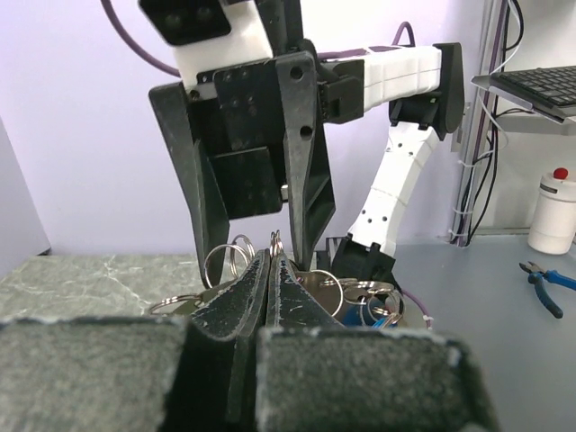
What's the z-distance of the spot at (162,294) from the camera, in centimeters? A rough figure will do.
69
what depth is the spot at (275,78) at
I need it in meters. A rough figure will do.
0.20
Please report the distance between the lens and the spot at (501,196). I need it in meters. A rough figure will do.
0.88
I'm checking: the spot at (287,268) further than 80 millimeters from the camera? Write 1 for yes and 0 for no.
1
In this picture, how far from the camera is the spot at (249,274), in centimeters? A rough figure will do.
11
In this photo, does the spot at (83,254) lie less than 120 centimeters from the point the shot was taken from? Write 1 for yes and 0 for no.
1
